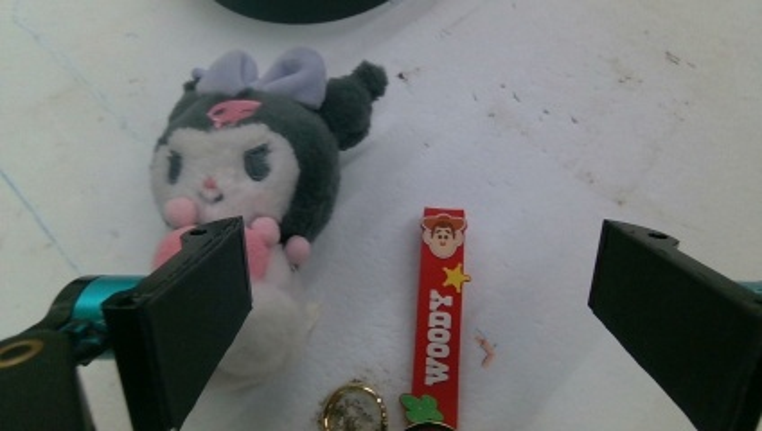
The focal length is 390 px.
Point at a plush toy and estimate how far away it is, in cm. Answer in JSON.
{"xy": [261, 130], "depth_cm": 12.2}
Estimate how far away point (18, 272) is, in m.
0.157
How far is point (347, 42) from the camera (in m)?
0.211
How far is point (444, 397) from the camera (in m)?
0.133
